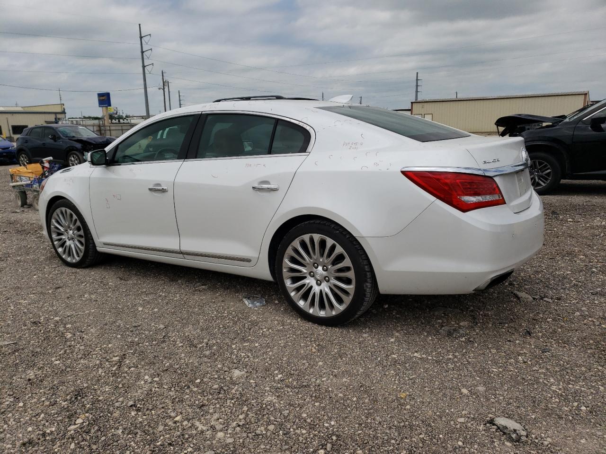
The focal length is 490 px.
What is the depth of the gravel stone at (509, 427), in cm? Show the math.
Edges: (496, 417), (521, 439)
Actual size: about 15.9 cm
Apparent size = sqrt((521 - 496)^2 + (439 - 417)^2) = 33 px
Distance from the camera = focal length * actual size / apparent size = 490 * 15.9 / 33 = 236.1 cm
